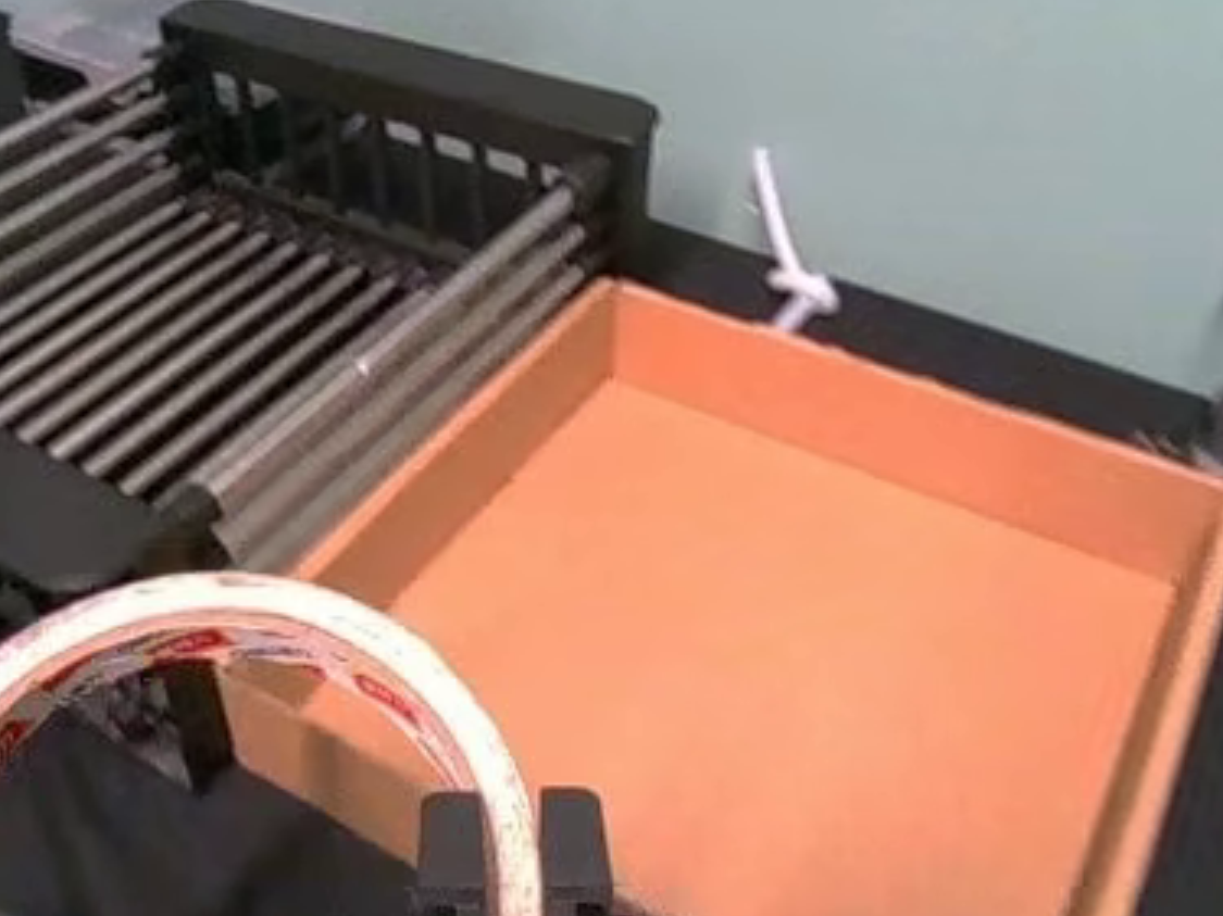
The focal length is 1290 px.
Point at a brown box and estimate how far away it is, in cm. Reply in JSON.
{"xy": [859, 630], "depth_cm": 36.3}
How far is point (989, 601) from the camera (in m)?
0.371
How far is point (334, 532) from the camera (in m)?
0.345
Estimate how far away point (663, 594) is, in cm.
37.8
